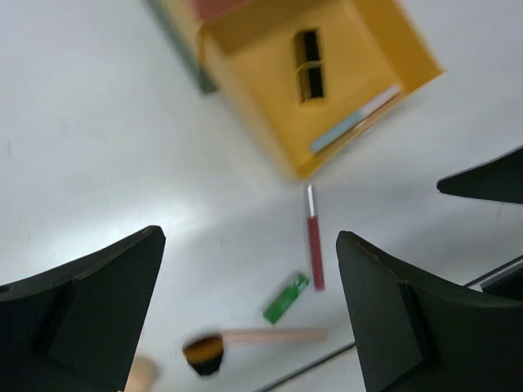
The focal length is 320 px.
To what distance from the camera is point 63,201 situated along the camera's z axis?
0.365 m

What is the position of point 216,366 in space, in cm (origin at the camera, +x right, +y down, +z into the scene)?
(-5.0, 18.7, 35.7)

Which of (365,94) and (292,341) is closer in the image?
(365,94)

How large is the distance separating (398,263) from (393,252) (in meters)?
0.350

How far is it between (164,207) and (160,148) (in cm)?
7.2

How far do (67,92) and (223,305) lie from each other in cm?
31.3

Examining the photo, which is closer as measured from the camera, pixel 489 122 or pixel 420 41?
pixel 420 41

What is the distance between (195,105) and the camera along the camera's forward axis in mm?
396

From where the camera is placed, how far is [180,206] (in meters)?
0.384

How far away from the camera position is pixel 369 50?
35.9 centimetres

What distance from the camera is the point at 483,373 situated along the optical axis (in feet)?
0.182

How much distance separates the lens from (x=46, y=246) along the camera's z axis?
35.9 cm

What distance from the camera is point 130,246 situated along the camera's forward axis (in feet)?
0.383

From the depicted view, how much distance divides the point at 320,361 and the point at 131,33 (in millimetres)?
468

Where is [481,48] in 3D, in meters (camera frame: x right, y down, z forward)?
(0.324, -0.221, 0.467)

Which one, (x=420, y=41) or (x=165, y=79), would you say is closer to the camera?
(x=420, y=41)

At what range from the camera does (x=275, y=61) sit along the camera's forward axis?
0.338m
